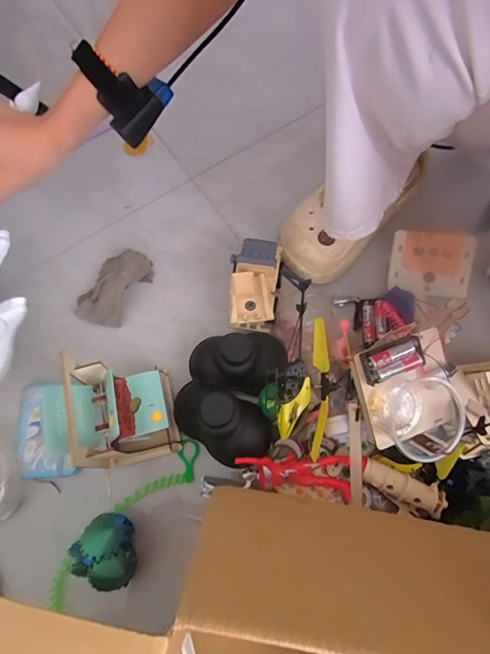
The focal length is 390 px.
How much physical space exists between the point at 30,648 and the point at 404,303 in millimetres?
431

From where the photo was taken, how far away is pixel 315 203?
1.642 feet

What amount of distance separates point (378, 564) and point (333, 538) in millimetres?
32

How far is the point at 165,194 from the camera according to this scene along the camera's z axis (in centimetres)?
57.4

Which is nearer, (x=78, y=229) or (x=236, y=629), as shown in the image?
(x=236, y=629)

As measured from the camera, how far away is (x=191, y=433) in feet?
1.441

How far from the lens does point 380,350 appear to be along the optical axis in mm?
377

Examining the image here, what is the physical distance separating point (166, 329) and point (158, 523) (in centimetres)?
22.6

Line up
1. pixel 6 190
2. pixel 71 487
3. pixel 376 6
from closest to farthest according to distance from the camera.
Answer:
pixel 376 6, pixel 6 190, pixel 71 487

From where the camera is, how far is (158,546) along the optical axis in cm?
42.0

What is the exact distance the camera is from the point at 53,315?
516 millimetres

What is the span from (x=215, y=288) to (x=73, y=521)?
320 millimetres

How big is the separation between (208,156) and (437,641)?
603mm

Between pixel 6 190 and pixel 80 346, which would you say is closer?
pixel 6 190

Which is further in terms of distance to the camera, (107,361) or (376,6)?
(107,361)

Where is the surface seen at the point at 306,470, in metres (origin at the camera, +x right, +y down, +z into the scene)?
(0.065, 0.153, 0.416)

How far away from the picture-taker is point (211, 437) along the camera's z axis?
41.1 centimetres

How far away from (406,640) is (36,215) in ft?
2.041

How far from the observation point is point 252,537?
0.810 feet

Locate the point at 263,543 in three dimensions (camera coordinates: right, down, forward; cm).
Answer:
(1.2, 13.6, 24.5)

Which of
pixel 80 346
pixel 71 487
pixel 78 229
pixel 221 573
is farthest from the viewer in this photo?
pixel 78 229

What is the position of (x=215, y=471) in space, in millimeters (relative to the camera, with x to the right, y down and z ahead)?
(-33, 165, 444)

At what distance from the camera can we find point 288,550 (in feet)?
0.811
